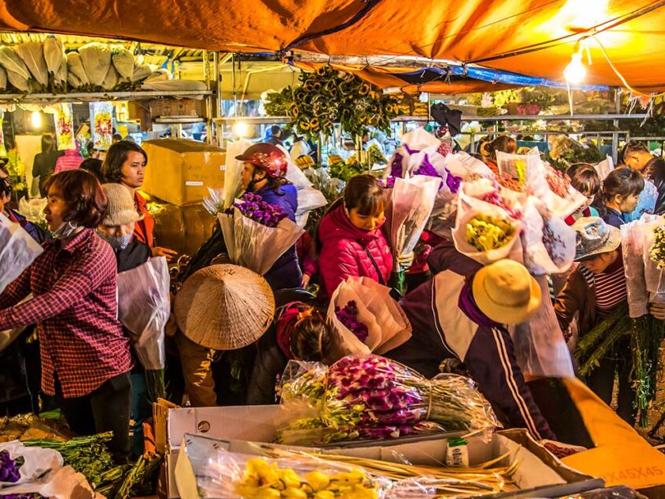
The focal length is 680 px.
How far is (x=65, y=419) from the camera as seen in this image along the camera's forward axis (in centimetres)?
296

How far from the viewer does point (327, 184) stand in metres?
5.15

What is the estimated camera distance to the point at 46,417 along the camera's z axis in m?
3.08

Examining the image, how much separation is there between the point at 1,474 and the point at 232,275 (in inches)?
54.1

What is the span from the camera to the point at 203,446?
1825 millimetres

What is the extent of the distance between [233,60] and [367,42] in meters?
3.44

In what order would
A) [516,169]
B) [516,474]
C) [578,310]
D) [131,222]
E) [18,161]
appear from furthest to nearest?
[18,161] > [578,310] > [131,222] > [516,169] > [516,474]

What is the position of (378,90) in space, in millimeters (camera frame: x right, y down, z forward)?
(338, -1184, 5098)

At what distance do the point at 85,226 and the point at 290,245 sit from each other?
1.10 meters

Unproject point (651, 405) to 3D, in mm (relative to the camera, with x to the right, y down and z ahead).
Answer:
(2169, 1063, 4696)

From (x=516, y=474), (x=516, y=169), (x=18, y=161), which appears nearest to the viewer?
(x=516, y=474)

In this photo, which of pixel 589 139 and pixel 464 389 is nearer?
pixel 464 389

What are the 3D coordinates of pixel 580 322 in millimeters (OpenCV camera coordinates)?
(1451, 429, 4033)

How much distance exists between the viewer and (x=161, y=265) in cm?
303

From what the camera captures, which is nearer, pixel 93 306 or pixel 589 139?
pixel 93 306

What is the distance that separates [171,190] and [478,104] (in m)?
6.04

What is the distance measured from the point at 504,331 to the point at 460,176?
3.21ft

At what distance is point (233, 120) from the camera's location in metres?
6.51

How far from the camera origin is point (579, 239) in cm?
260

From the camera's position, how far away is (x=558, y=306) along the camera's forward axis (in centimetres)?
397

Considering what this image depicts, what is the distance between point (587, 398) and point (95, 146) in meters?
7.41

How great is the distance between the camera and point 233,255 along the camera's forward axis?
3474 mm
